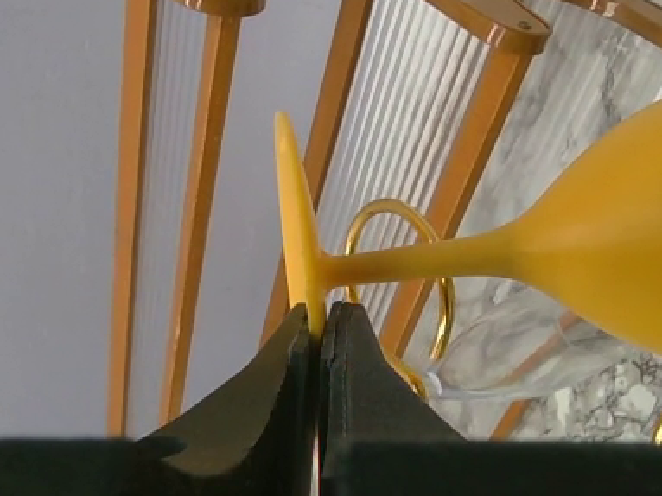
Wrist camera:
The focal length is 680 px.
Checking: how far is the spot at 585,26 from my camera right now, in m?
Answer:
0.454
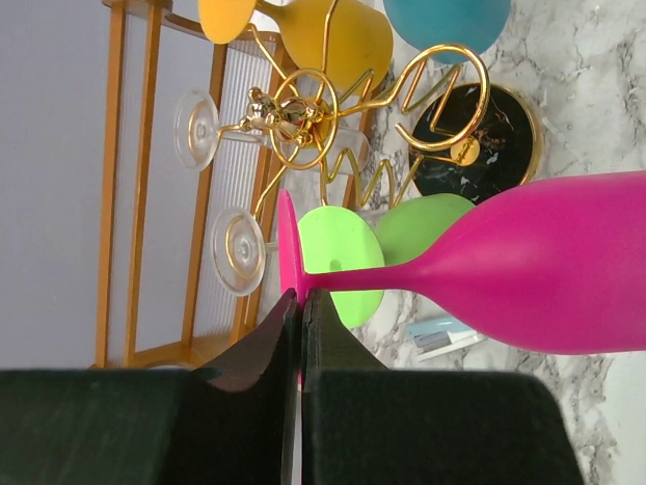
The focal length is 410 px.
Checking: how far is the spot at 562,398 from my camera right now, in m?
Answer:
0.443
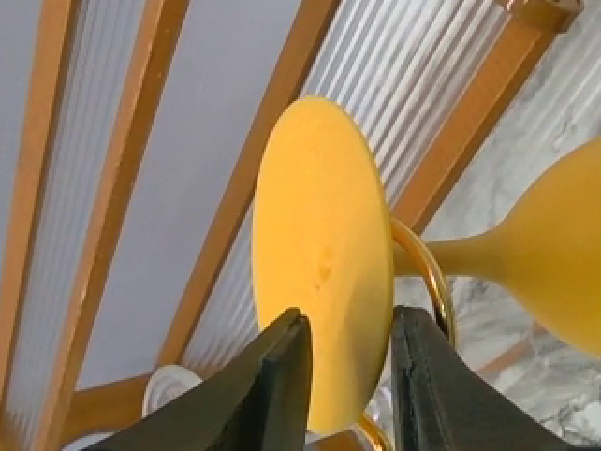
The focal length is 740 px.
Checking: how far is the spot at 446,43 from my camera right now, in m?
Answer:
0.532
